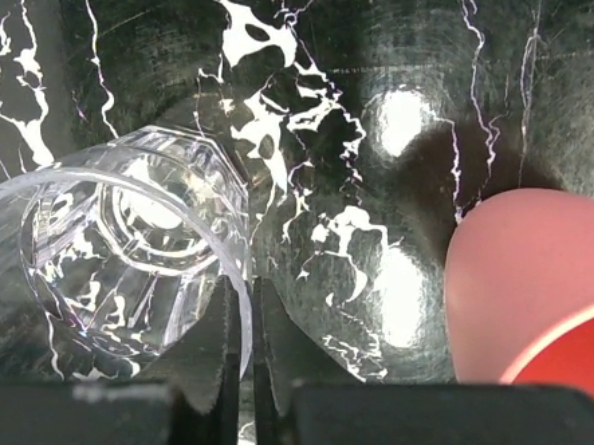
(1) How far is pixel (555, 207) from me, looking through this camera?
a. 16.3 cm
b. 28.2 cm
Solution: a.
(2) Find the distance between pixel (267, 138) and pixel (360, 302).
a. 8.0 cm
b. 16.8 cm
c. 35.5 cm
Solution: a.
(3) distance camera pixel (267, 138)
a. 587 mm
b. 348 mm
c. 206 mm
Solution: c.
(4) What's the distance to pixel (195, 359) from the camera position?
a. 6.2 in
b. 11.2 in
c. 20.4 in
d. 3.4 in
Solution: d.
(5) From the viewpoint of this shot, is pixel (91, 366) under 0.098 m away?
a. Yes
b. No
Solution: b.
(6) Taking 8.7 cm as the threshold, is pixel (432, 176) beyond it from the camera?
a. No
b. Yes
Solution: b.
